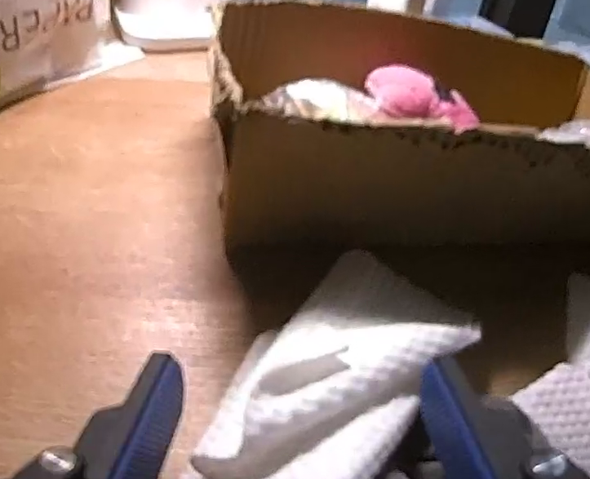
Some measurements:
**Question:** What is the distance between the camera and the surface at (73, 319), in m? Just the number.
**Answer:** 0.16

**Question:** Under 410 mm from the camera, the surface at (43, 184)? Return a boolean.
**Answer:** true

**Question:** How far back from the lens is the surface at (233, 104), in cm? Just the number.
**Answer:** 16

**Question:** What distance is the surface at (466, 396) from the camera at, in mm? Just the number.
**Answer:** 98

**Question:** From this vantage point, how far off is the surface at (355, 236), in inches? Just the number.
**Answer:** 8

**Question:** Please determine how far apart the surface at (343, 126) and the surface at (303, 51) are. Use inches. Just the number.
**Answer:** 5

